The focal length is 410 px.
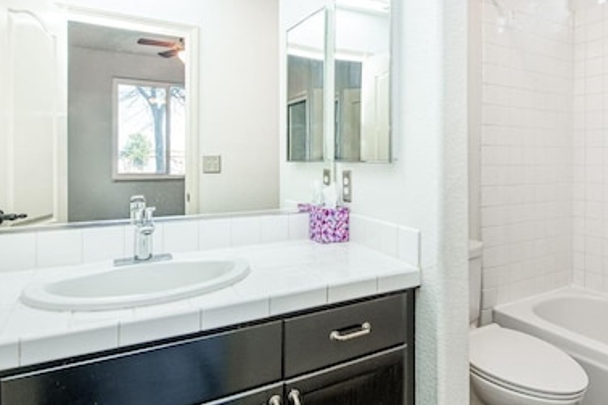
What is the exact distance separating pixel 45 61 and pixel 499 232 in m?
2.13

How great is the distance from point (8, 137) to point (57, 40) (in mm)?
331

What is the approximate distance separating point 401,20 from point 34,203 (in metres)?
1.30

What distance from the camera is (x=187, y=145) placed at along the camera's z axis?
5.23 ft

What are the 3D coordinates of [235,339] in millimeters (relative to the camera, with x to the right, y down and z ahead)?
(-144, 311, 1050)

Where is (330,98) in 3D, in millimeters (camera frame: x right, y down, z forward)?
(124, -446, 1729)

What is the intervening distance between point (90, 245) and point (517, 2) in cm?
235

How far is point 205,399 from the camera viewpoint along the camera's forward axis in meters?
1.04

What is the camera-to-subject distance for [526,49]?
2.15 metres

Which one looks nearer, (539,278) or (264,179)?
(264,179)

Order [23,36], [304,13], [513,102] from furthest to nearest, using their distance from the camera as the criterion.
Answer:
[513,102]
[304,13]
[23,36]

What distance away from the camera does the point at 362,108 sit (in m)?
1.52

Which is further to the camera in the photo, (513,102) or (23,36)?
(513,102)

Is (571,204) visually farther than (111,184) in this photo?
Yes

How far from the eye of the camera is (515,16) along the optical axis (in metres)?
2.10

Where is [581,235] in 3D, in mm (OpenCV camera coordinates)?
(1768, 213, 2409)

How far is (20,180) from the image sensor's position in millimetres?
1441

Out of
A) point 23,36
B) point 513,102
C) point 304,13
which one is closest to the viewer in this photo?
point 23,36

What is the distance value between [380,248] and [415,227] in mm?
206

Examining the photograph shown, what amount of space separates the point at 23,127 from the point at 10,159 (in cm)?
10

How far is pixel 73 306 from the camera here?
40.3 inches

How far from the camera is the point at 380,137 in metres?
1.40

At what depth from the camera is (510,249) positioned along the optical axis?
87.5 inches
